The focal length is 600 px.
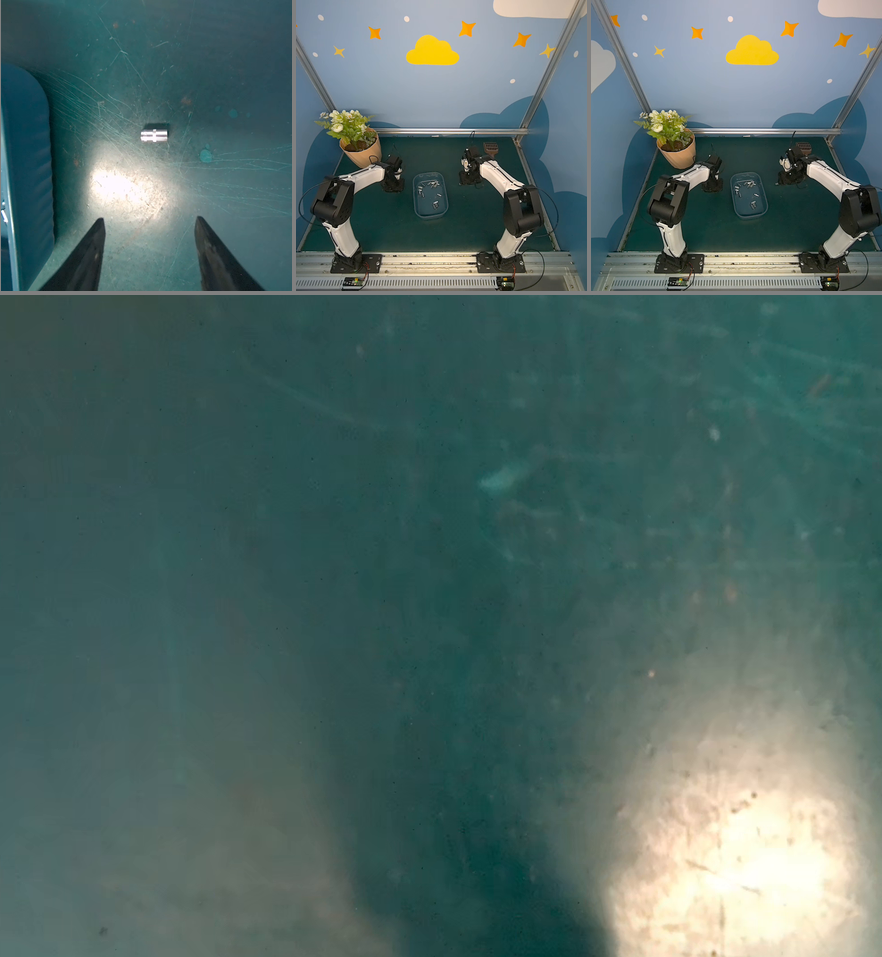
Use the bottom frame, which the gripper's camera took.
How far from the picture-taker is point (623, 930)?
0.088 metres

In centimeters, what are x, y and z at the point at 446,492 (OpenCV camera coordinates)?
(0.1, -1.5, 7.6)

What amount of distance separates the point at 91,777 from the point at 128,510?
0.112 ft

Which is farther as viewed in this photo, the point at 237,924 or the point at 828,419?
the point at 237,924

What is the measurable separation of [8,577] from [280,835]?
0.043 metres

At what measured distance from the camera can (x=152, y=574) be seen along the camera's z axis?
0.271 ft

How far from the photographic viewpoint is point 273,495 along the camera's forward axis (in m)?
0.078

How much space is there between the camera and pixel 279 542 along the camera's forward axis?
0.261 ft

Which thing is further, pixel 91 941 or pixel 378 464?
pixel 91 941

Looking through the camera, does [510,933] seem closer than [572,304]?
No

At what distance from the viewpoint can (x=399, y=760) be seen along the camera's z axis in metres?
0.085

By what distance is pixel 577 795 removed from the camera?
3.27 inches

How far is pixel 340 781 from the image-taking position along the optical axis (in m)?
0.087

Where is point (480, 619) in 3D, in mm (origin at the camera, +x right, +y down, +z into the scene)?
(6, -1, 79)

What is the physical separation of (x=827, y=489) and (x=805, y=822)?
1.81 inches

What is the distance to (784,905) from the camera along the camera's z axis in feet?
0.273

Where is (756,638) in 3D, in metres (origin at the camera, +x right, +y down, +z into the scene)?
(0.043, 0.002, 0.074)

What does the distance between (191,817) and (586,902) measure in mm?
57

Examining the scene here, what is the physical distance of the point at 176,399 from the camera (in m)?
0.077

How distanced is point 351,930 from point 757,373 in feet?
0.299
